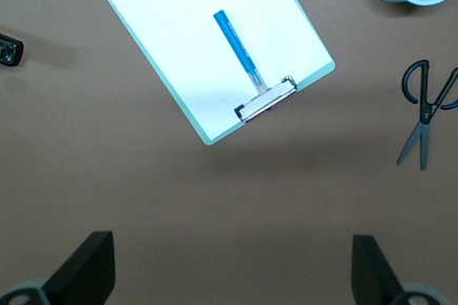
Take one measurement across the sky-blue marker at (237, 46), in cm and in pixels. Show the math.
Physical size ≈ 12.7 cm
Endpoints: (218, 13), (263, 91)
Size in pixels = √((263 - 218)² + (91 - 13)²) = 90 px
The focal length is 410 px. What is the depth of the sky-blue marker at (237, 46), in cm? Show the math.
Depth = focal length · physical size / size in pixels = 410 · 12.7 / 90 = 57.9 cm
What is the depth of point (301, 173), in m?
0.608
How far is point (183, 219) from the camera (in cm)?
62.2
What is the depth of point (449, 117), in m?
0.592
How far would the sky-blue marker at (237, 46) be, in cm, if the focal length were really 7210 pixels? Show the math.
Depth = focal length · physical size / size in pixels = 7210 · 12.7 / 90 = 1017.4 cm
